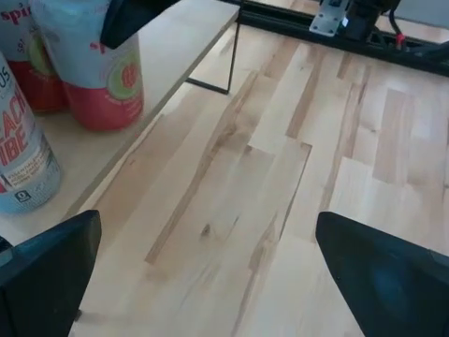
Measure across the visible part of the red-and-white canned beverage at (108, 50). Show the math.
True size ≈ 6.0 cm
Edge pixels: (57, 71), (137, 39)
Size in the image = √((137 − 57)² + (71 − 39)²) = 86 px
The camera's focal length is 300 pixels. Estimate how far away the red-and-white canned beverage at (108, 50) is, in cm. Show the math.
Distance from the camera = focal length × true size / size in the image = 300 × 6.0 / 86 = 20.9 cm
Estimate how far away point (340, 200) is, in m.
0.397
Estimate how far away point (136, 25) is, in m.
0.186
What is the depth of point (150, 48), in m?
0.346
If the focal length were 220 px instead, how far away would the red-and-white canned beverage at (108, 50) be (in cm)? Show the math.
Distance from the camera = focal length × true size / size in the image = 220 × 6.0 / 86 = 15.3 cm
